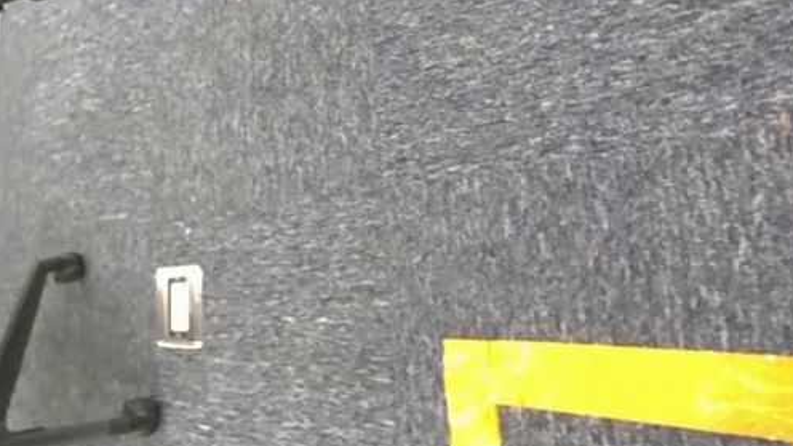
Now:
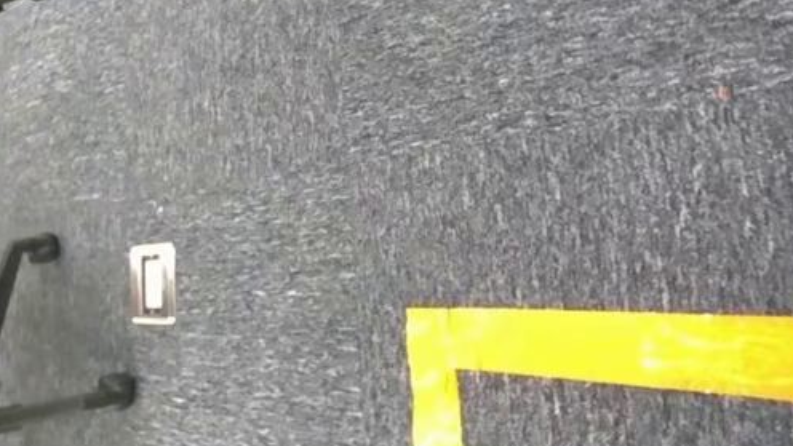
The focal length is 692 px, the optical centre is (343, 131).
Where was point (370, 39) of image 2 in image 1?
[405, 60]
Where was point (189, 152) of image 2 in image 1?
[217, 173]
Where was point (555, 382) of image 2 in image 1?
[604, 422]
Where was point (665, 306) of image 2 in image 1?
[724, 344]
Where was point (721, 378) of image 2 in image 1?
[788, 424]
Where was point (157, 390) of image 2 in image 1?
[182, 417]
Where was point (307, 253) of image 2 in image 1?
[339, 279]
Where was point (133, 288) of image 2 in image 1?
[159, 310]
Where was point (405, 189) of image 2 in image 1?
[442, 215]
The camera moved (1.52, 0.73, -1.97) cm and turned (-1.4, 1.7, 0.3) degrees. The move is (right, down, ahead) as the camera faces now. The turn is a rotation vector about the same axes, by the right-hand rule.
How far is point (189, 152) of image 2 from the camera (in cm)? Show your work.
In image 1: (217, 173)
Lens distortion: small
With the camera's turn undone = (217, 173) rotated by (1.4, -1.7, -0.3) degrees = (196, 157)
Shift in x = 196 - 189 = 7 px, too small to triangulate
Depth ≈ 99.0 cm
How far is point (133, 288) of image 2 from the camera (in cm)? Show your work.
In image 1: (159, 310)
Lens distortion: small
With the camera's turn undone = (159, 310) rotated by (1.4, -1.7, -0.3) degrees = (139, 294)
Shift in x = 139 - 133 = 6 px, too small to triangulate
Depth ≈ 105.8 cm
